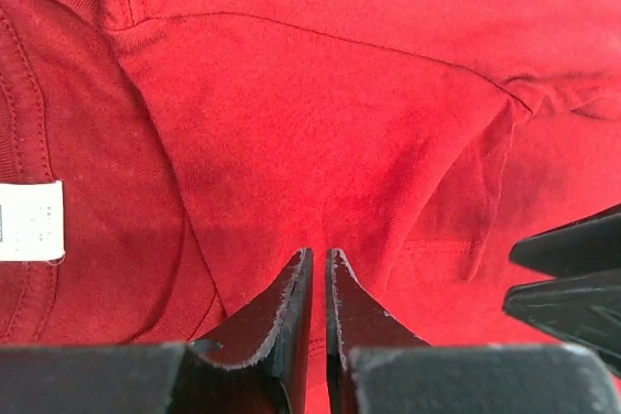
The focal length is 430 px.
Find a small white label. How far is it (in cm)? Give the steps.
Location: (23, 220)
Endpoints: (24, 184), (24, 261)
Size in pixels = 261 - 184 = 77 px
Actual size: about 2.6 cm
Depth = focal length * actual size / size in pixels = 430 * 2.6 / 77 = 14.5 cm
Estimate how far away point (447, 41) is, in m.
0.228
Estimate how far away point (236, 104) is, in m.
0.175
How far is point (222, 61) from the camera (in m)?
0.171
